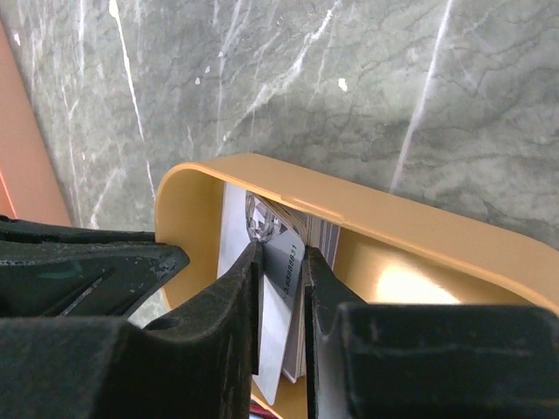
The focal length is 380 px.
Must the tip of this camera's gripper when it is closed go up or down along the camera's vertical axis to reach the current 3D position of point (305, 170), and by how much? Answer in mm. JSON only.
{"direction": "up", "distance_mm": 36}

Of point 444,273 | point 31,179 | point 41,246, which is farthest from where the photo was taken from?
point 31,179

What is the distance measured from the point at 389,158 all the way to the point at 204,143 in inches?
4.49

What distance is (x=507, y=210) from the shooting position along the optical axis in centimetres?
12.4

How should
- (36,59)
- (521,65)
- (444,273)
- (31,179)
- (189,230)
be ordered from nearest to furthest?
(521,65), (444,273), (189,230), (36,59), (31,179)

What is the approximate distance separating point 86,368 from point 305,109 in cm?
15.0

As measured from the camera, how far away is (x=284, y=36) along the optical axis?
0.17 meters

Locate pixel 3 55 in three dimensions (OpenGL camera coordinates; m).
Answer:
(-0.260, 0.145, -0.369)

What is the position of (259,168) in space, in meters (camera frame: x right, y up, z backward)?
(-0.008, 0.017, -0.162)

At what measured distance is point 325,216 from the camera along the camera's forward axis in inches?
4.69

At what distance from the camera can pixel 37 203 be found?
0.37 m

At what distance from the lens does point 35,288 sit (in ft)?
0.56

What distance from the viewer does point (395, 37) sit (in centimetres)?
13.4

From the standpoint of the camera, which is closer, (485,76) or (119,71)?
(485,76)

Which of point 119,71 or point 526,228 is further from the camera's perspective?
point 119,71

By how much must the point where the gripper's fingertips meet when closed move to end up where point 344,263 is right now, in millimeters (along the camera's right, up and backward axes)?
(25, -5, -14)

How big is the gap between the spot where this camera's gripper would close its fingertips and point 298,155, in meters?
0.05

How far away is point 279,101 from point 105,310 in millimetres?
132

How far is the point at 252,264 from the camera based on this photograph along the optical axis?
11.9cm

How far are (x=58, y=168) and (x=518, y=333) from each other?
1.375 feet

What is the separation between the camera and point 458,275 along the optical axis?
0.418 ft

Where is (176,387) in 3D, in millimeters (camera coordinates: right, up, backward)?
(-13, -23, -49)

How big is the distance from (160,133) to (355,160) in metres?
0.14

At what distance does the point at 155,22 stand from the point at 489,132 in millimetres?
192

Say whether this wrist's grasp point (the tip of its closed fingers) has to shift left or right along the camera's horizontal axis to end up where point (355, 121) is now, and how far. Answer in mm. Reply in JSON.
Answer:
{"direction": "right", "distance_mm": 28}

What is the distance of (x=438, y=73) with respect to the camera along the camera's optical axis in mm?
127

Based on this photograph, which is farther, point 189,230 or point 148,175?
point 148,175
